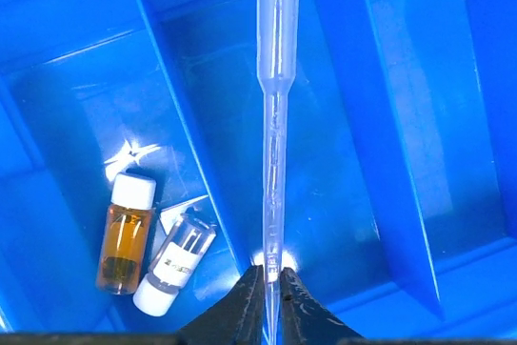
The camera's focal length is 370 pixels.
Input: Moving a pointer leftward across the image, is the white plastic lid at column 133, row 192 reached after the plastic pipette?
a: yes
b: no
Output: a
Input: If the gripper closed right now aiming at the white plastic lid, on which side of the gripper, from the camera's view, would the white plastic lid be left behind, left or right?
a: right
b: left
Output: b
Input: Is the claim 'the plastic pipette is nearer the camera than the white plastic lid' true?
a: no
b: yes
Output: b
